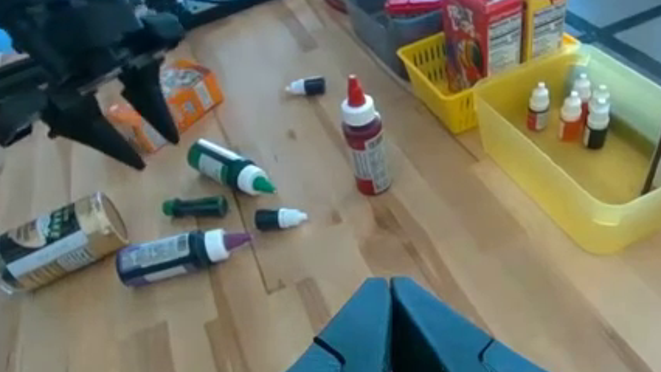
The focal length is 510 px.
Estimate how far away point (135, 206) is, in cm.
53.5
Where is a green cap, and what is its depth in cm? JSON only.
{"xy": [264, 185], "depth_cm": 49.0}
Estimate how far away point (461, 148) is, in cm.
50.2
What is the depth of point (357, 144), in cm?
43.7
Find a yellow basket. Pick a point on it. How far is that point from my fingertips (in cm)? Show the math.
Where the fingertips would meet: at (397, 304), depth ~ 10.9 cm
Yellow basket: at (616, 220), depth ~ 35.0 cm
Forward = object depth - fingertip depth = 35.0 - 10.9 = 24.1 cm
Right of the fingertips ~ 17.7 cm
Down from the fingertips ~ -1.7 cm
Distance = sqrt(forward**2 + right**2 + down**2) = sqrt(24.1**2 + 17.7**2 + (-1.7)**2) = 29.9 cm
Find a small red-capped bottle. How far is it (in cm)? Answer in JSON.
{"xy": [360, 118], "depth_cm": 41.8}
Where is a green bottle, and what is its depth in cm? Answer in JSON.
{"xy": [230, 168], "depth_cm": 49.9}
